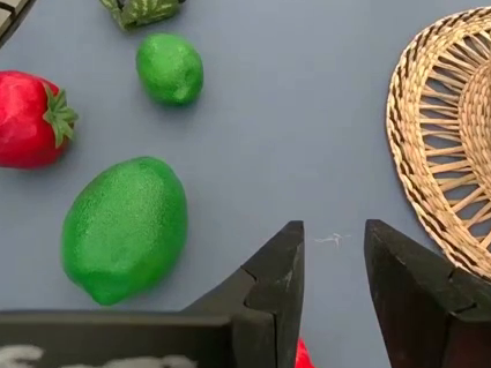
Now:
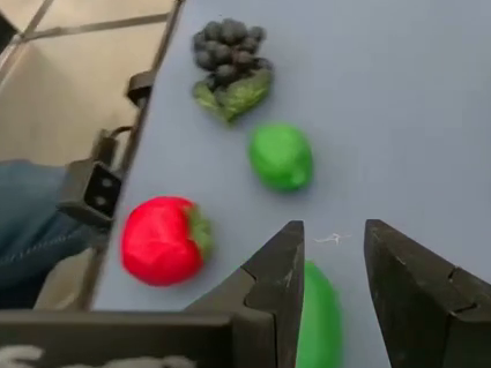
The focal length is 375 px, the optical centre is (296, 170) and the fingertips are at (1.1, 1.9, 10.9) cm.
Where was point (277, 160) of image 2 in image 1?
[165, 70]
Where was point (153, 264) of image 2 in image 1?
out of view
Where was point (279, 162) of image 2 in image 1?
[165, 71]
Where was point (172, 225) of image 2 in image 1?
[25, 101]
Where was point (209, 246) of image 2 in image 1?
[66, 135]
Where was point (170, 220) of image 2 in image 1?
[24, 95]
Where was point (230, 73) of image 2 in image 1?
out of view
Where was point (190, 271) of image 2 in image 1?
[39, 157]
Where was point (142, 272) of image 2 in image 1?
out of view
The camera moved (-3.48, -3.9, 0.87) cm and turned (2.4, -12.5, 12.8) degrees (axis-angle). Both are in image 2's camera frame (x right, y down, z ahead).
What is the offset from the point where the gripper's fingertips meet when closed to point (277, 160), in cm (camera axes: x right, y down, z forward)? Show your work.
In image 1: (165, 70)
Lens distortion: small
Without the rotation = (165, 70) rotated by (-2.4, 12.5, -12.8) degrees = (236, 112)
Shift in y = 112 - 160 = -48 px
Pixels from centre = 112 - 170 = -58 px
Depth = (focal length × move down - pixels from centre × move ahead) / shift = (375 × (-3.9) - (-58) × 0.87) / (-48) = (-1462.5 - (-50.46)) / (-48) = -1412.04 / (-48) = 29.4 cm
Right of the camera = (x - centre x) × depth / focal length = (277 - 296) × 29.4 / 375 = -1.5 cm
Down from the camera = (y - centre y) × depth / focal length = (160 - 170) × 29.4 / 375 = -0.8 cm
Offset = (right, down, depth) - fingertips = (-1.5, -0.8, 29.4) - (1.1, 1.9, 10.9) = (-2.6, -2.7, 18.5) cm
If I closed now, would that point be between the fingertips? no
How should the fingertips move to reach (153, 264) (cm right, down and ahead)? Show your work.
In image 1: out of view, so can't triangulate
Estimated depth ≈ 25.2 cm
Right of the camera = (x - centre x) × depth / focal length = (153 - 296) × 25.2 / 375 = -9.6 cm
Down from the camera = (y - centre y) × depth / focal length = (264 - 170) × 25.2 / 375 = 6.3 cm
Offset = (right, down, depth) - fingertips = (-9.6, 6.3, 25.2) - (1.1, 1.9, 10.9) = (-10.7, 4.4, 14.3) cm
If I closed now, would that point be between the fingertips? no
